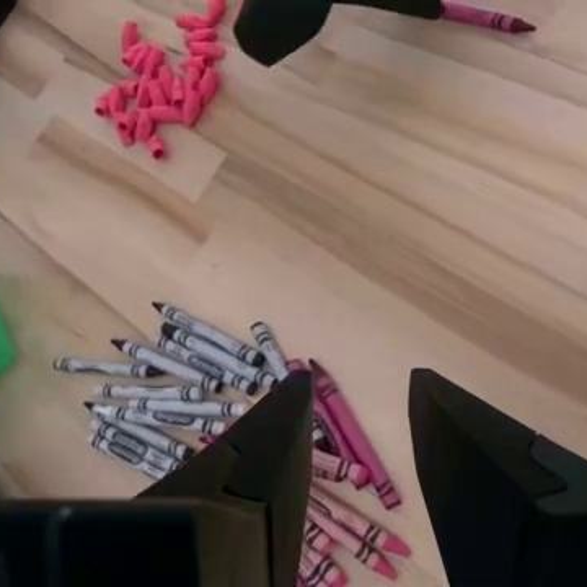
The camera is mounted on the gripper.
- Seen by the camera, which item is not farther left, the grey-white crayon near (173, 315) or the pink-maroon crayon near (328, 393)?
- the pink-maroon crayon
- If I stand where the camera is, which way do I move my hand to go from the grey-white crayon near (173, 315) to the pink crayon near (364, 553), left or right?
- right
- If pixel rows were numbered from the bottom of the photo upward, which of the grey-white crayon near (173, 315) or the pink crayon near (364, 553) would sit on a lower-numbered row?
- the pink crayon
